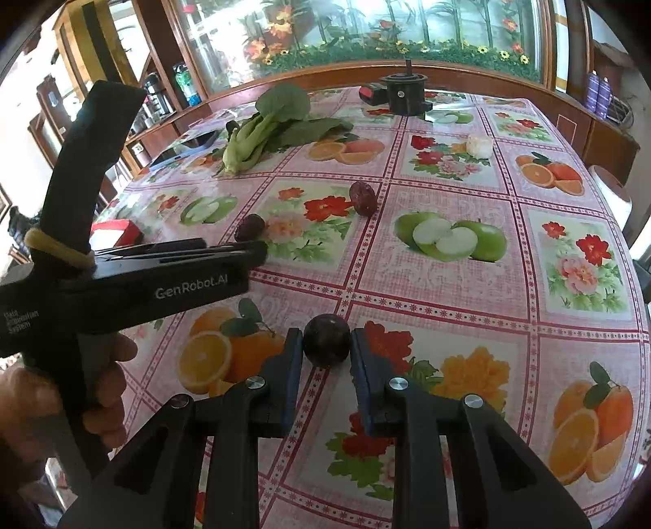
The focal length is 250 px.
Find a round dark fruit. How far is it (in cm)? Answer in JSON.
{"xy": [326, 337], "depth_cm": 11.7}
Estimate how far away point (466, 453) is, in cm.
4.7
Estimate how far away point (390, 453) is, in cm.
9.5
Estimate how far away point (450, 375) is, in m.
0.11
